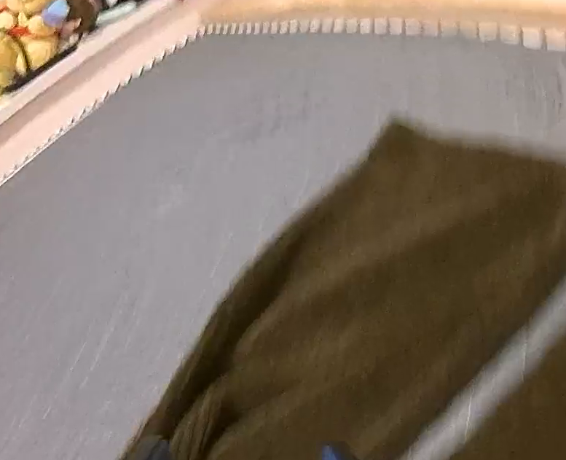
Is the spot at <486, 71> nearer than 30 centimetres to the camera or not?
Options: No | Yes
No
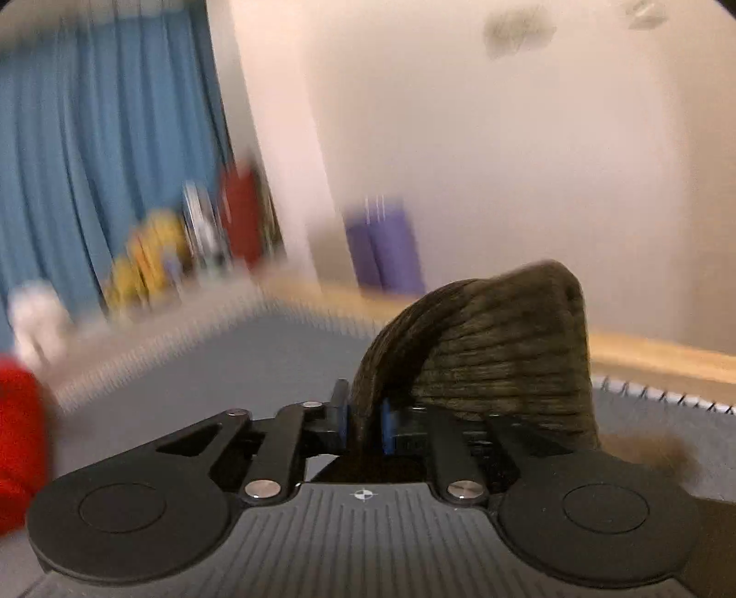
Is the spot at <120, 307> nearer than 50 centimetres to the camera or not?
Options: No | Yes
No
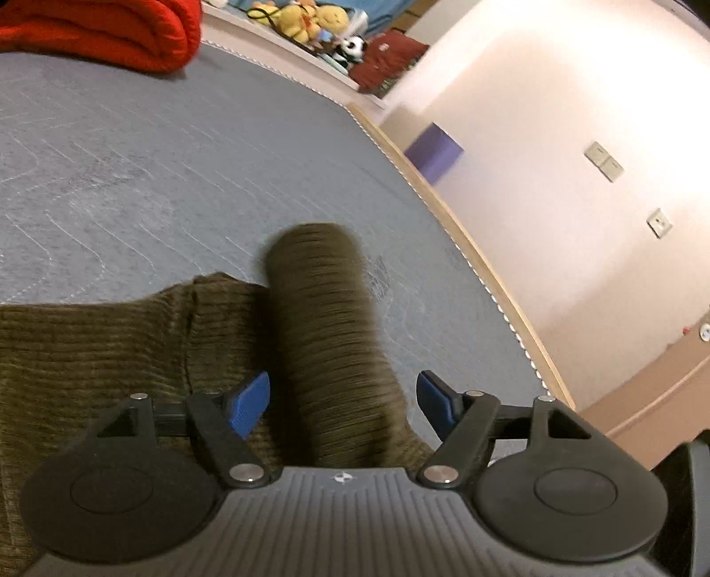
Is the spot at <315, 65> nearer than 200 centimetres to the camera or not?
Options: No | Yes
Yes
